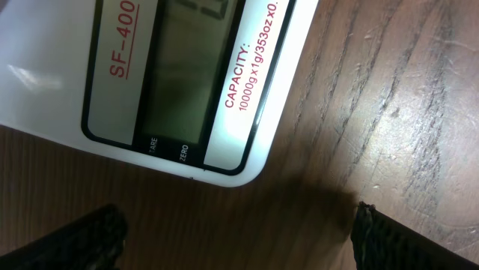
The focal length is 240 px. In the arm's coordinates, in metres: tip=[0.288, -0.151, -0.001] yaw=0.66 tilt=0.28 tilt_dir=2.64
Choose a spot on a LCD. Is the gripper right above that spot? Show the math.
LCD: at (190, 43)
Going straight down, the gripper lands at: (241, 209)
Error right in the image ≈ -0.015 m
Error up in the image ≈ 0.064 m
Image right, in the arm's axes = (cos(yaw), sin(yaw)) = (cos(0.66), sin(0.66)) = (0.790, 0.613)
Image up, in the arm's axes = (-sin(yaw), cos(yaw)) = (-0.613, 0.790)
Move = error right · image right + error up · image up = -0.015 · (0.790, 0.613) + 0.064 · (-0.613, 0.790) = (-0.051, 0.041) m
Target = tip + move = (0.288, -0.151) + (-0.051, 0.041) = (0.237, -0.110) m
Distance to move = √((-0.051)² + 0.041²) = 0.065 m
Lined up (within 0.02 m)? 0.065 ≥ 0.02, so no
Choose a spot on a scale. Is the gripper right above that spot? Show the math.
Scale: at (145, 82)
Going straight down, the gripper lands at: (241, 209)
Error right in the image ≈ -0.029 m
Error up in the image ≈ 0.053 m
Image right, in the arm's axes = (cos(yaw), sin(yaw)) = (cos(0.66), sin(0.66)) = (0.790, 0.613)
Image up, in the arm's axes = (-sin(yaw), cos(yaw)) = (-0.613, 0.790)
Move = error right · image right + error up · image up = -0.029 · (0.790, 0.613) + 0.053 · (-0.613, 0.790) = (-0.055, 0.024) m
Target = tip + move = (0.288, -0.151) + (-0.055, 0.024) = (0.233, -0.127) m
Distance to move = √((-0.055)² + 0.024²) = 0.060 m
Lined up (within 0.02 m)? 0.060 ≥ 0.02, so no
